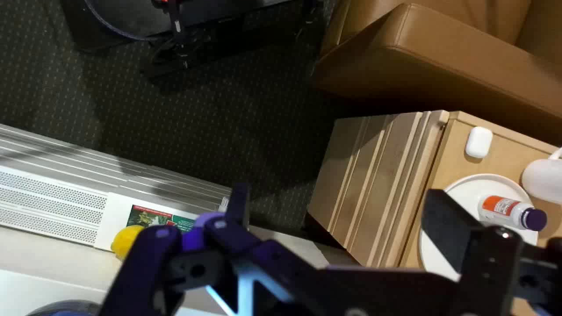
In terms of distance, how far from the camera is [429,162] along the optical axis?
661mm

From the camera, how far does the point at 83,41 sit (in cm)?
115.7

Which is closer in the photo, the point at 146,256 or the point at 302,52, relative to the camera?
the point at 146,256

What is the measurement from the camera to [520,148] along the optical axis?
668mm

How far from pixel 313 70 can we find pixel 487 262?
3.919 ft

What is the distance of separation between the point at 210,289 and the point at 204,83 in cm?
117.5

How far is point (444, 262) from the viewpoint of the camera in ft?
2.109

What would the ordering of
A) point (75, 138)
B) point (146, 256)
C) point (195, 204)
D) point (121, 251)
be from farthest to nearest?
point (75, 138), point (195, 204), point (121, 251), point (146, 256)

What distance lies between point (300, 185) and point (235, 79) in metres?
0.477

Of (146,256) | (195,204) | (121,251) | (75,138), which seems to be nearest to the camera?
(146,256)

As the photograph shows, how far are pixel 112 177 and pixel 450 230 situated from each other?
821 mm

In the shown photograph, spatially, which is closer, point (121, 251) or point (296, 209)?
point (121, 251)

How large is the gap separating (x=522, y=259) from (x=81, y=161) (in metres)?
0.998

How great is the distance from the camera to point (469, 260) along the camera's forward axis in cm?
9.5

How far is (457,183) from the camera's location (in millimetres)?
642

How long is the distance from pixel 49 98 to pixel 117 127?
24.6cm

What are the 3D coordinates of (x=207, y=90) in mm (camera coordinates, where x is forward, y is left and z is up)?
(1214, 277, 262)

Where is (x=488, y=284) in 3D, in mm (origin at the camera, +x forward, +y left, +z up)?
(85, -55, -33)

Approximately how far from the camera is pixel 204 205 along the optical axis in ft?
2.526

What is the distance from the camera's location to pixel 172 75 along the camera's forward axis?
119.9cm

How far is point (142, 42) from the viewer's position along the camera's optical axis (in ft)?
3.891

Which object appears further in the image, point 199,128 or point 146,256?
point 199,128

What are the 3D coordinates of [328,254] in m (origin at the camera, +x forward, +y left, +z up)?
(1.063, -0.156, -0.313)
